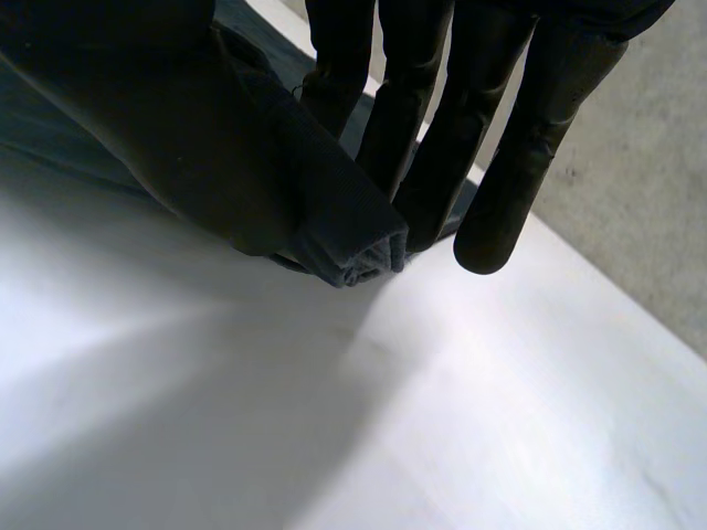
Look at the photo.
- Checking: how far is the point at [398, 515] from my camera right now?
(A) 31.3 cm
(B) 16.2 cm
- B
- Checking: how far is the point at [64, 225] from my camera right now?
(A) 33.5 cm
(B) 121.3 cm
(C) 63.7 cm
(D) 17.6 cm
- D
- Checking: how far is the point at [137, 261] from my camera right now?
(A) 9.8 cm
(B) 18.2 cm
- B
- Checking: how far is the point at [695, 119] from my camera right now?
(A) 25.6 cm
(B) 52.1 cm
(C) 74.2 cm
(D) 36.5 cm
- B
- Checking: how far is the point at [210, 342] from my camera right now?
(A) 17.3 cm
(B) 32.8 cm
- A
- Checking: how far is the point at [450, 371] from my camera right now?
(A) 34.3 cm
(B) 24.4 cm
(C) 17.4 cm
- B
